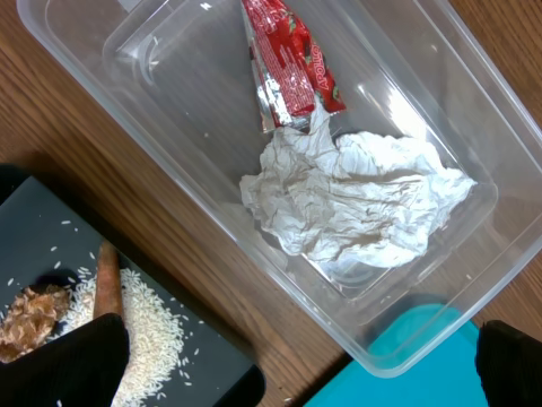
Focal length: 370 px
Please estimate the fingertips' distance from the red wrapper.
Straight-line range from the fingertips to the red wrapper: 21.7 centimetres.
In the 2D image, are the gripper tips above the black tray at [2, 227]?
Nope.
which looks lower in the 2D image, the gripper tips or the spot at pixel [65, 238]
In the 2D image, the gripper tips appear lower than the spot at pixel [65, 238].
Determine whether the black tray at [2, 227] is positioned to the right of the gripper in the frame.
nope
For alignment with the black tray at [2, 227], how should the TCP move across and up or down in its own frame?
In the tool frame, pointing the fingers straight at the black tray at [2, 227] calls for a shift of 24.3 centimetres to the left and 7.3 centimetres down.
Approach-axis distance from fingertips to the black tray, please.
In the pointing direction, the distance still to close between the jaws and the black tray is 18.3 centimetres.
